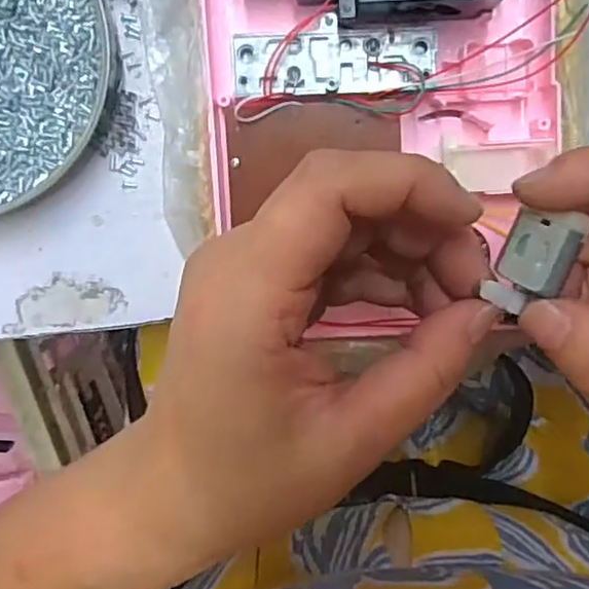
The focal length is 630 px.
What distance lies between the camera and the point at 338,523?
306 millimetres

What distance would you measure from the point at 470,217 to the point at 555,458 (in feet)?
0.793

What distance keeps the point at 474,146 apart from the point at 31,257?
200 mm

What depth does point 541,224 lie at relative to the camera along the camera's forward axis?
0.547 feet

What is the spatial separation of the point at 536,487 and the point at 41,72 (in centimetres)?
32.0

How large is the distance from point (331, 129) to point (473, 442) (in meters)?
0.203

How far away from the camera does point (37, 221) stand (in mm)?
288

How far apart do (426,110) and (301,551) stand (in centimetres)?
20.4

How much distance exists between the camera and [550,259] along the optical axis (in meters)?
0.166

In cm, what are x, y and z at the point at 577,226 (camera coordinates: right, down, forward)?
(7.6, -1.9, 16.2)

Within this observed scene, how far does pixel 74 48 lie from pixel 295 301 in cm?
17.2

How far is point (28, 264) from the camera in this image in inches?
11.56

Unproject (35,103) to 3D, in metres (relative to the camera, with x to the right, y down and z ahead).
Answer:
(-0.109, -0.082, 0.268)

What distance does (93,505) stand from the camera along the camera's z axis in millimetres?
207

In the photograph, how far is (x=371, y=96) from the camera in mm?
230

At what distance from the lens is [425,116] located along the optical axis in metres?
0.243

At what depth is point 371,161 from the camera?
0.149m

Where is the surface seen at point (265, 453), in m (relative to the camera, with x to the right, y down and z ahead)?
(-0.007, 0.038, 0.162)
